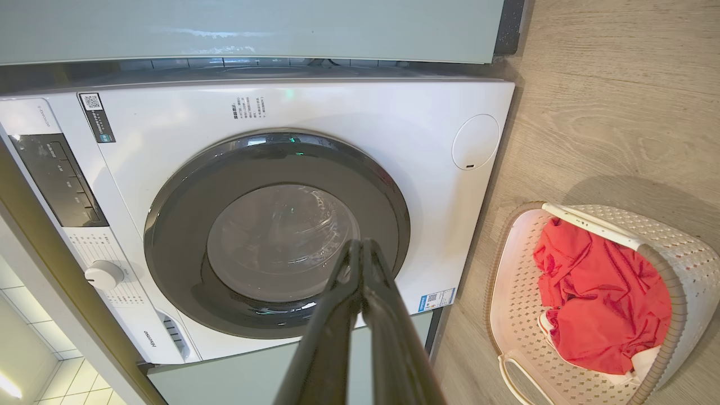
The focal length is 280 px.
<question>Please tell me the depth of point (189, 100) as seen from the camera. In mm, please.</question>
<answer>That's 392 mm.</answer>
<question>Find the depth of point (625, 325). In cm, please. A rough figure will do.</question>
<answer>I'd estimate 34 cm.</answer>
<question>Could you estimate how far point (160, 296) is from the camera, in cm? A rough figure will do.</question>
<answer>I'd say 52 cm.</answer>
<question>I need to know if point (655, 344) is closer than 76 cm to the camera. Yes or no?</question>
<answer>yes</answer>
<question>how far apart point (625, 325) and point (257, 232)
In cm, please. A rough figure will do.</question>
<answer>Roughly 58 cm in a straight line.</answer>
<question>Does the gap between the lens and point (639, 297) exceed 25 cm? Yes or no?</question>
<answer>yes</answer>
